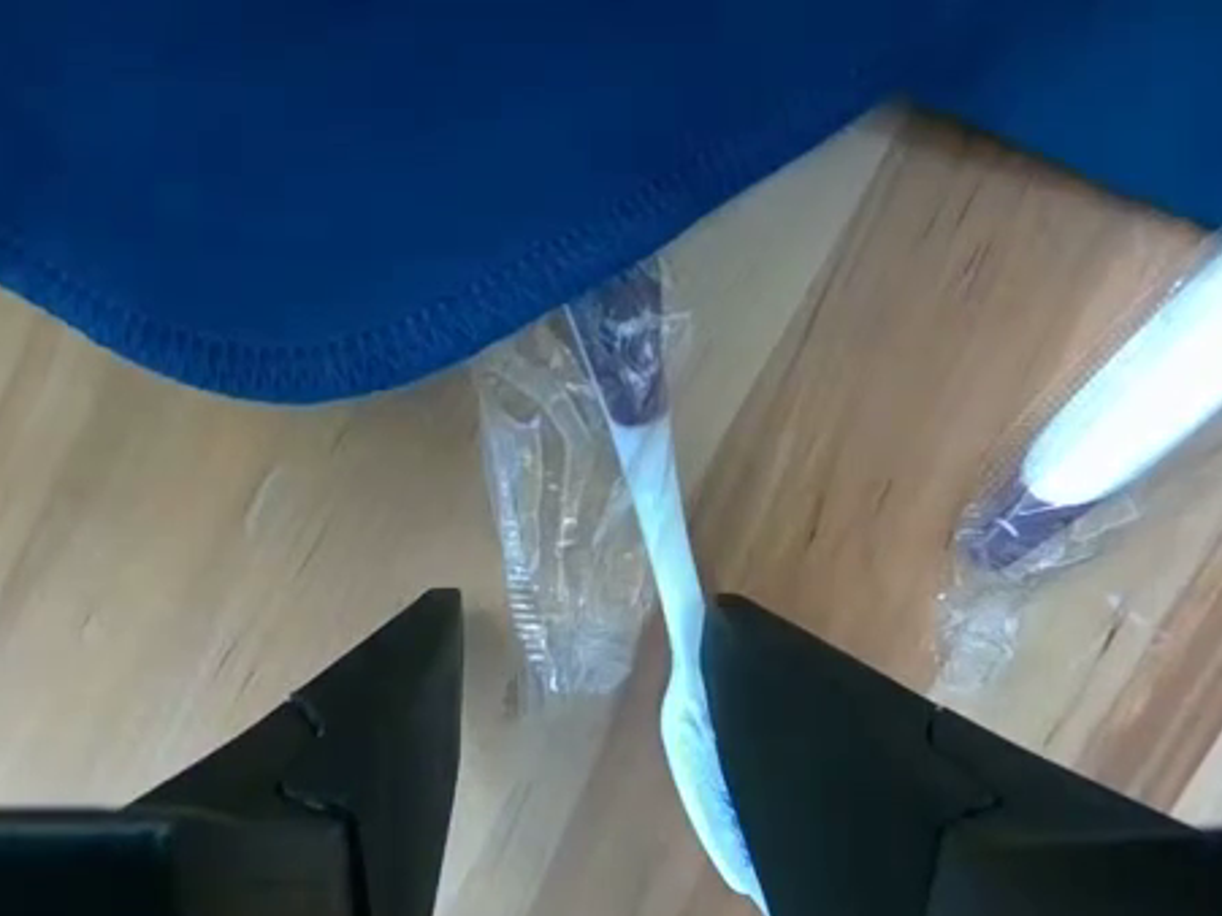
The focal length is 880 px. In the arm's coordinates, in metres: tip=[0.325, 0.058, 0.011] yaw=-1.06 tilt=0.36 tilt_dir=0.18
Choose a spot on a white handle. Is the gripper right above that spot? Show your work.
White handle: pixel (678, 681)
Where the gripper would land: (584, 645)
Offset right in the picture ≈ 0.011 m
Offset up in the picture ≈ -0.004 m
Picture right, in the arm's axes = (cos(yaw), sin(yaw)) = (cos(-1.06), sin(-1.06)) = (0.489, -0.872)
Picture up, in the arm's axes = (-sin(yaw), cos(yaw)) = (0.872, 0.489)
Move = offset right × picture right + offset up × picture up = 0.011 × (0.489, -0.872) + (-0.004) × (0.872, 0.489) = (0.002, -0.012) m
Goal = tip + move = (0.325, 0.058) + (0.002, -0.012) = (0.327, 0.046) m
Distance to move = √(0.002² + (-0.012)²) = 0.012 m
Lined up (within 0.02 m)? 0.012 < 0.02, so yes
